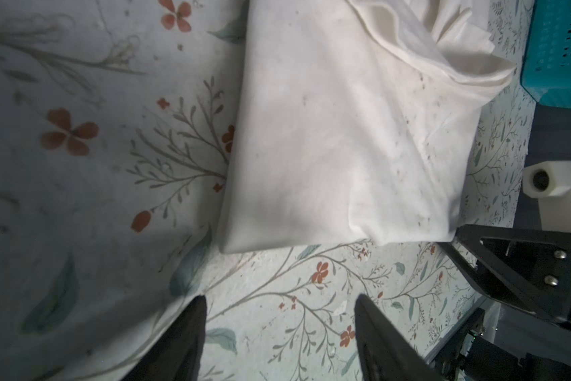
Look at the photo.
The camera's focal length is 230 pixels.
In the wrist camera view, aligning the jaws with the shirt at pixel (340, 134) takes a move of 3.2 centimeters right and 5.5 centimeters up.
